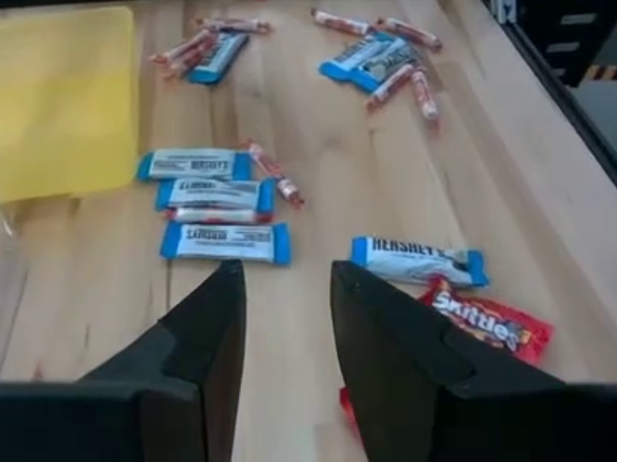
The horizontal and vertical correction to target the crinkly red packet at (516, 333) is 162 mm to the right and 132 mm down.
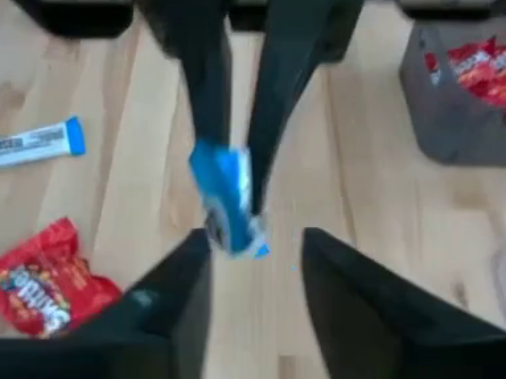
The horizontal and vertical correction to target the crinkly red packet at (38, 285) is 133 mm to the left and 108 mm down.
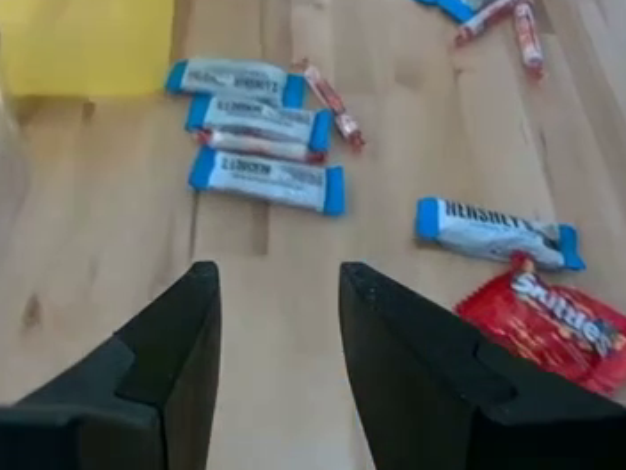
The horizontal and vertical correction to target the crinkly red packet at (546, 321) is 155 mm to the right and 113 mm down.
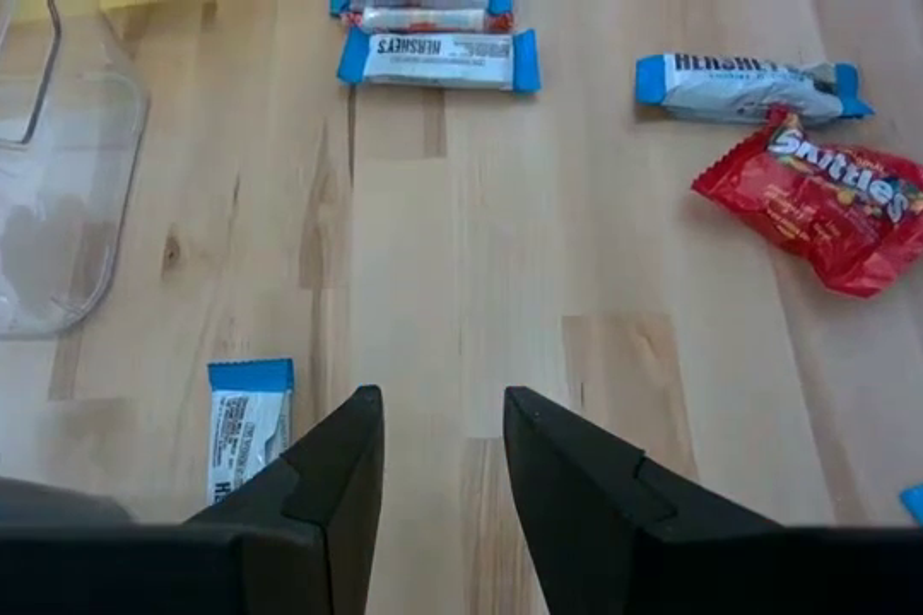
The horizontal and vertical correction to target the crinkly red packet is 162 mm to the right and 24 mm up.
